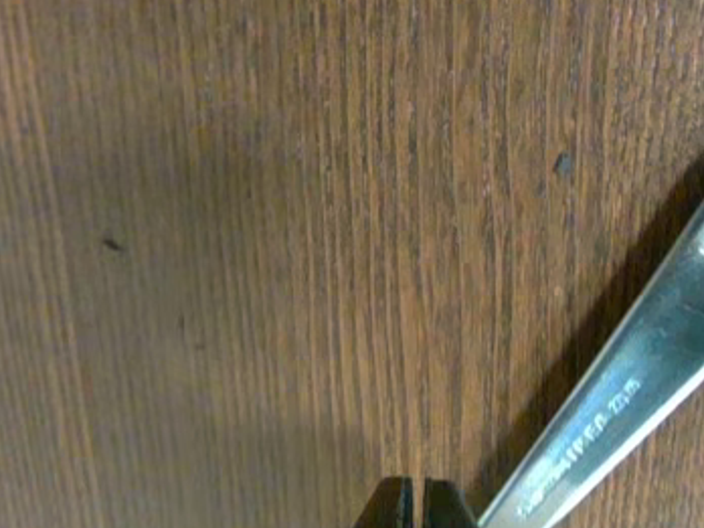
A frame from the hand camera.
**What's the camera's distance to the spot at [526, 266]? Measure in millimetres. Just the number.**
104

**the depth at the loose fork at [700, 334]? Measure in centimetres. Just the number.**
9.2

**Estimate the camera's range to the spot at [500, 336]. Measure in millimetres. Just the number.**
109

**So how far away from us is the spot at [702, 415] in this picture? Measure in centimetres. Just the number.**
10.0

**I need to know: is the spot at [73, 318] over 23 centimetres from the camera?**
Nope

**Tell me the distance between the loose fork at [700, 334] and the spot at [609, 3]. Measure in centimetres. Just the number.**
5.0

